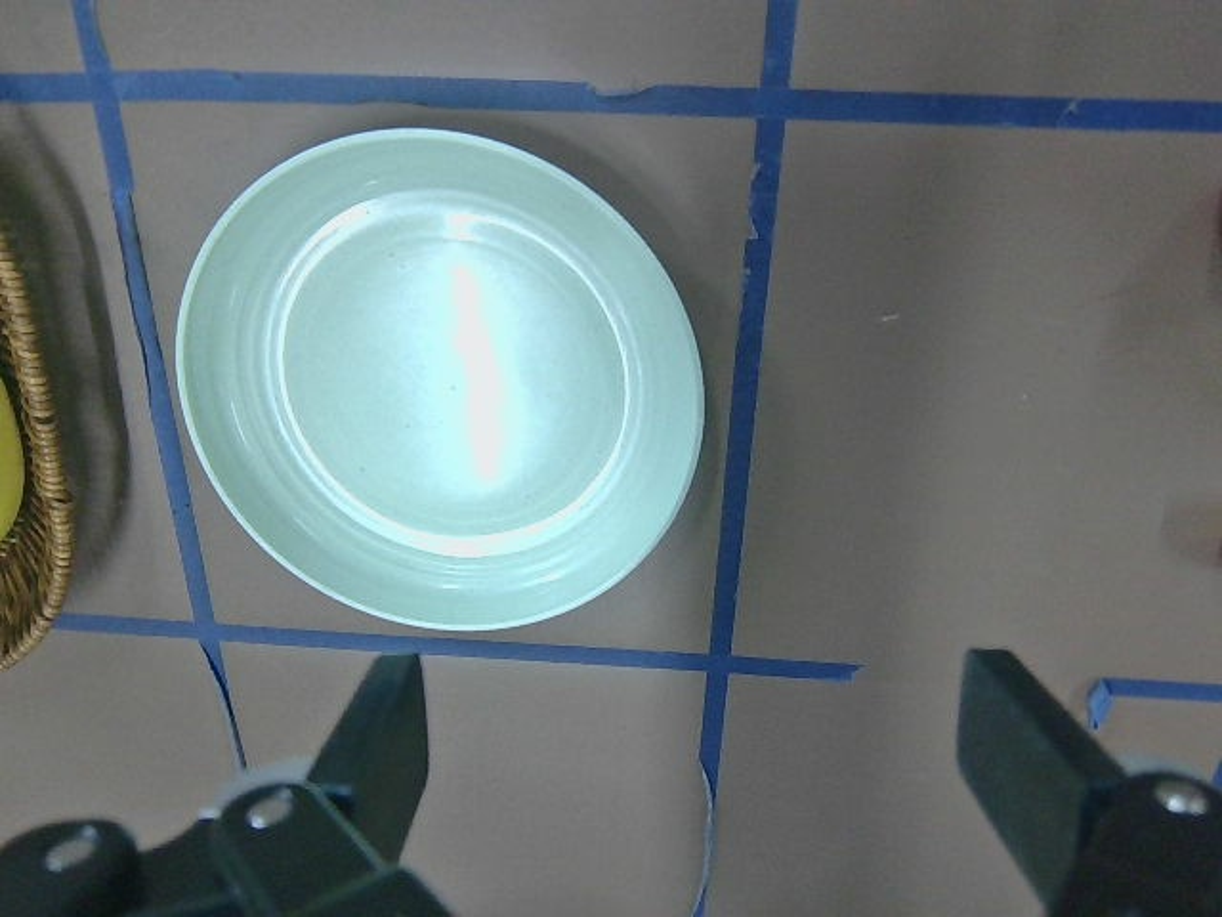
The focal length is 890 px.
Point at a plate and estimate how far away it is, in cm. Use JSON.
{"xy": [443, 392], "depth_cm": 35.0}
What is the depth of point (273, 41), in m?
0.306
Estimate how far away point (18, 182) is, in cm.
33.3
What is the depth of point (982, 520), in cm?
36.4
